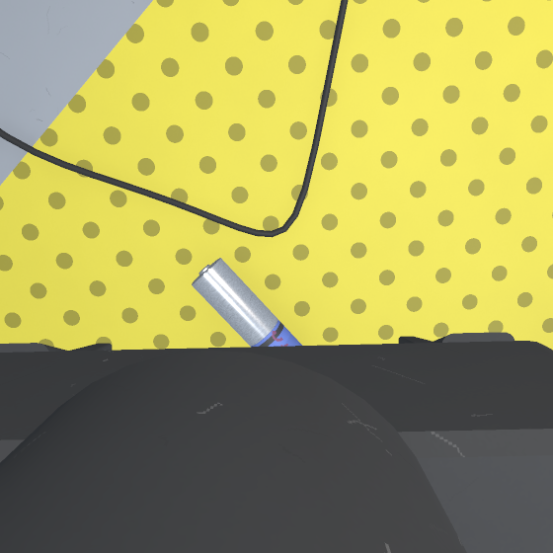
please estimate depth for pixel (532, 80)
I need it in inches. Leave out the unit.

8

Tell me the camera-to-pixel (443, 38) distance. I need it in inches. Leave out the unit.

8

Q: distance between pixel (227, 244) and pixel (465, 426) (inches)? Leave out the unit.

6

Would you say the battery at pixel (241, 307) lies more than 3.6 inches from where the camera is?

yes

